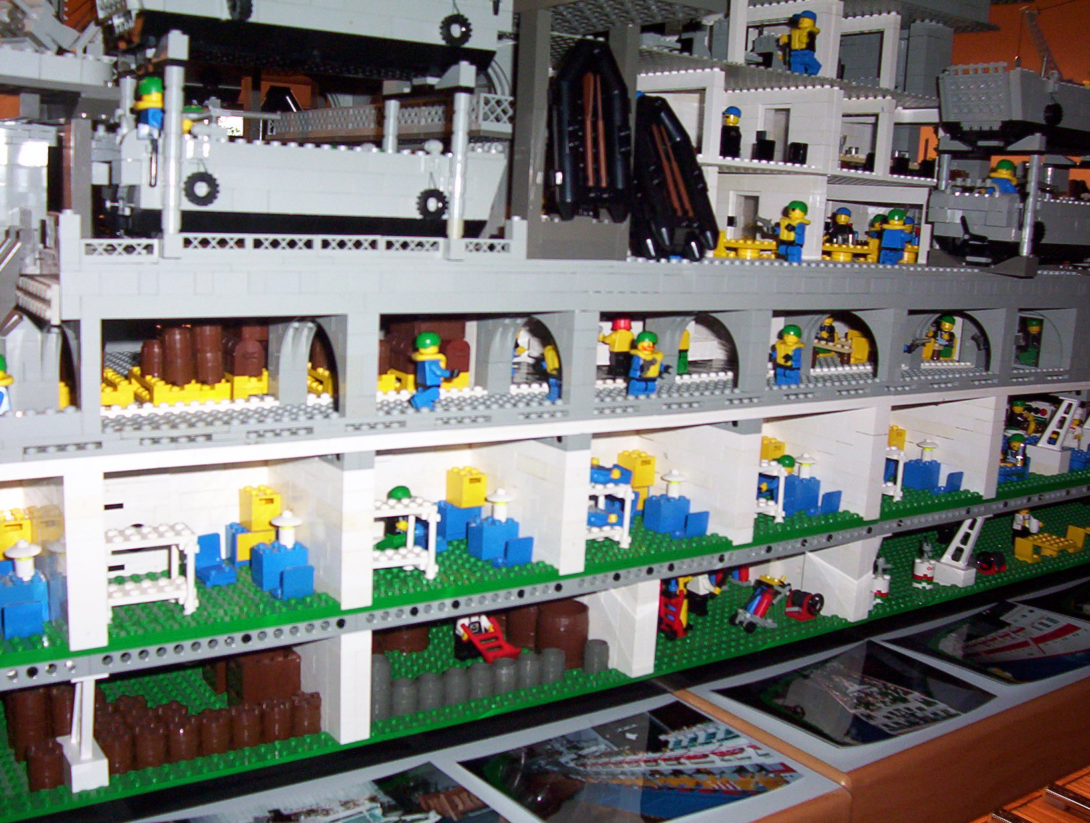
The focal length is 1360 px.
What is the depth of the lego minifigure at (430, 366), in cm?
66.5
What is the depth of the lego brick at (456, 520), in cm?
76.6
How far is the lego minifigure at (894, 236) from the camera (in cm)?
87.2
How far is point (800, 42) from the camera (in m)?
0.851
